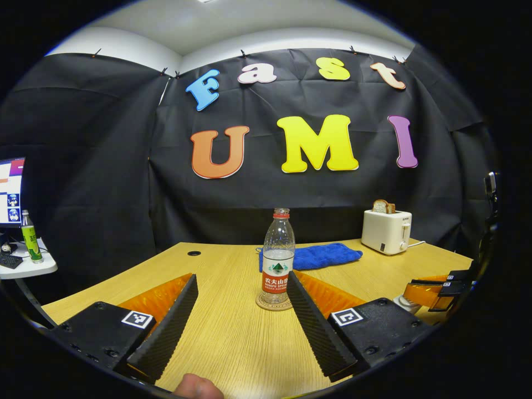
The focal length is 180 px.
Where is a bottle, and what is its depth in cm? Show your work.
Location: (279, 245)
Edge pixels: (262, 254), (293, 257)
Size in pixels = √((293 - 262)² + (257 - 254)²) = 31 px
Physical size ≈ 5.3 cm
Depth = focal length × physical size / size in pixels = 180 × 5.3 / 31 = 30.8 cm
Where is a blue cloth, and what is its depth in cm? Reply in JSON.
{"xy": [315, 256], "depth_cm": 47.2}
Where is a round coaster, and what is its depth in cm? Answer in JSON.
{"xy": [281, 306], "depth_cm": 26.7}
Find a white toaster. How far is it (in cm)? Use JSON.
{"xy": [387, 226], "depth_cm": 43.0}
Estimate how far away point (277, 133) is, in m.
0.693
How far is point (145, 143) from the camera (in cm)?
83.2
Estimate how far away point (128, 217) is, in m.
0.729
